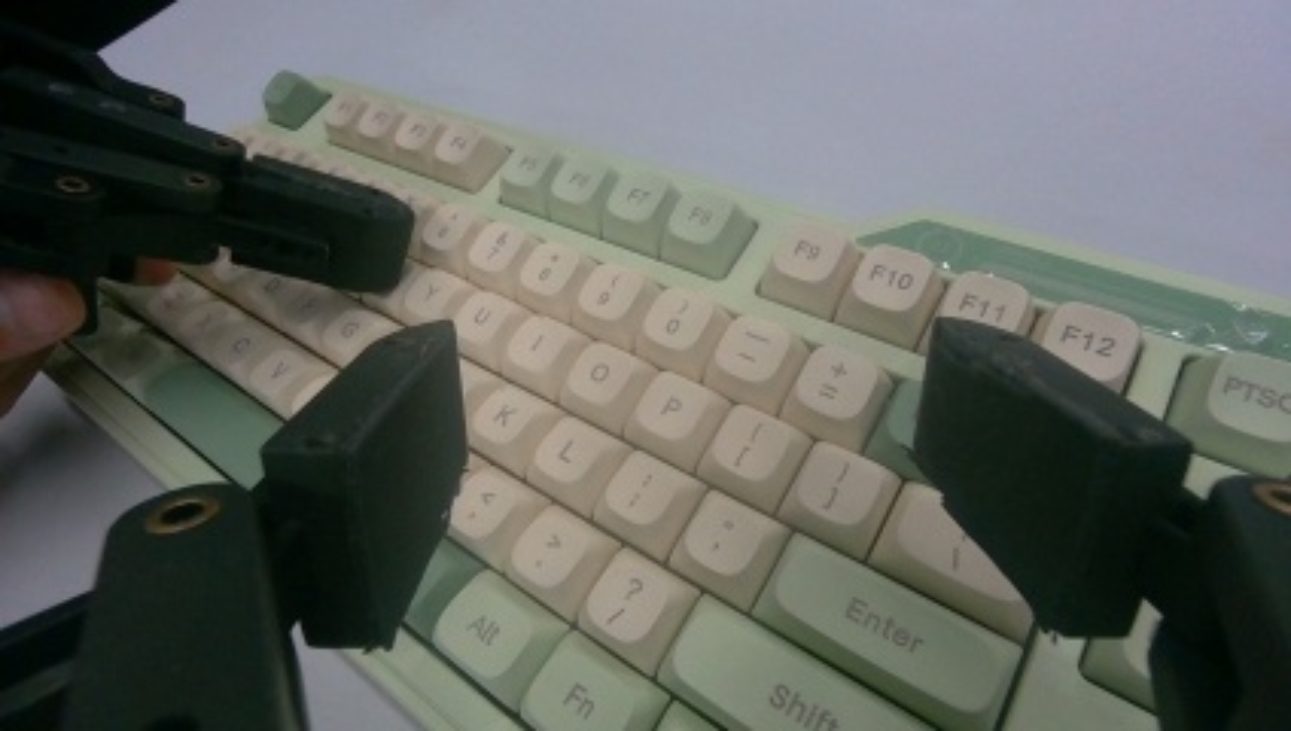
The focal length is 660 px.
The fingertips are 5.4 centimetres off the work surface.
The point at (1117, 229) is 0.0 centimetres above the work surface.
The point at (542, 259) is 3.5 centimetres above the work surface.
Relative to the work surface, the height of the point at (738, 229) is 3.4 centimetres.
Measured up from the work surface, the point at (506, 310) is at 3.2 centimetres.
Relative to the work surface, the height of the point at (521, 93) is 0.0 centimetres.
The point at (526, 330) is 3.1 centimetres above the work surface.
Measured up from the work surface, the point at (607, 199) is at 3.8 centimetres.
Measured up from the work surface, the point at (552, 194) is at 3.7 centimetres.
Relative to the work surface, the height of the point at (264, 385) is 2.9 centimetres.
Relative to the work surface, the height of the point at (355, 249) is 4.5 centimetres.
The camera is 15.0 centimetres above the work surface.
